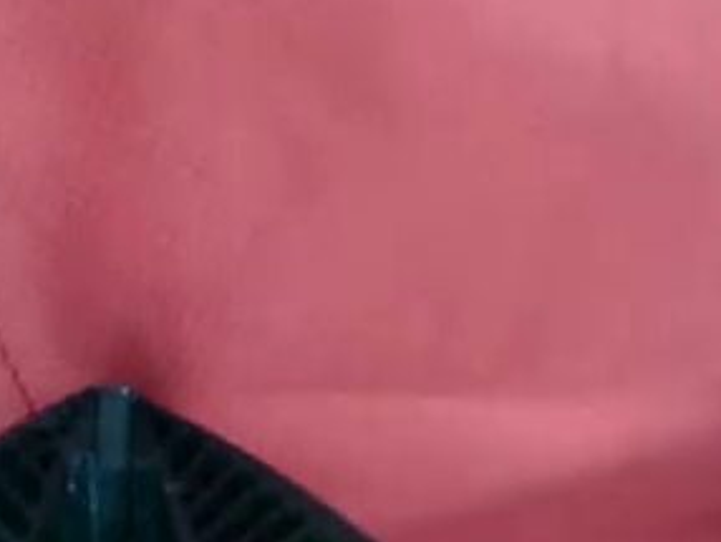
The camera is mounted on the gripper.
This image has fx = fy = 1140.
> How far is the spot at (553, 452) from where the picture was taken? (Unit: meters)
About 0.138 m.
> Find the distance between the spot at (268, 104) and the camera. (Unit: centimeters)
About 11.9 cm from the camera.
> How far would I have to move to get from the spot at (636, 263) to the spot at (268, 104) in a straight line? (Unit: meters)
Straight line: 0.046 m.
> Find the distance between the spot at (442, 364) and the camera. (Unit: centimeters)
About 13.2 cm from the camera.
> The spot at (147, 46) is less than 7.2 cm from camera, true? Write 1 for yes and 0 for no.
0
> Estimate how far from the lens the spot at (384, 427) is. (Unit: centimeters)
Somewhere near 13.2 cm.
